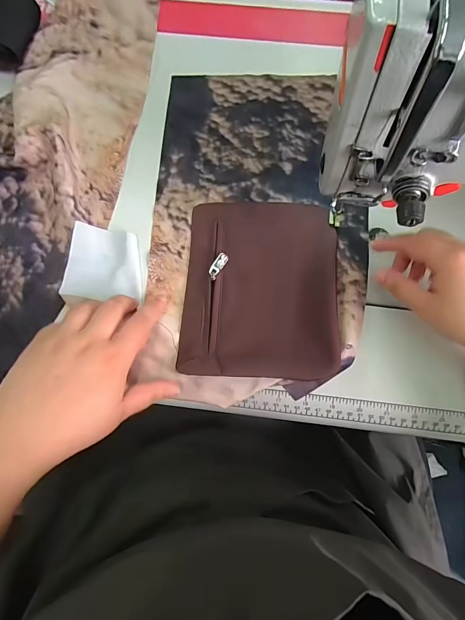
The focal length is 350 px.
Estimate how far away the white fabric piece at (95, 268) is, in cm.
35.7
